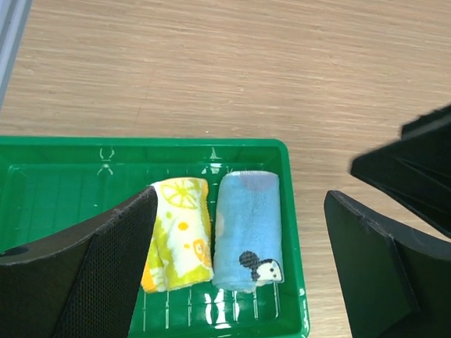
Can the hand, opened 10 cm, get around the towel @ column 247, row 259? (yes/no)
Yes.

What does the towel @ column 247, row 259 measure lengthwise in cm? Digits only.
14.4

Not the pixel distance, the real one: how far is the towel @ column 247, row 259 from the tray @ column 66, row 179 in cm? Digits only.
25.7

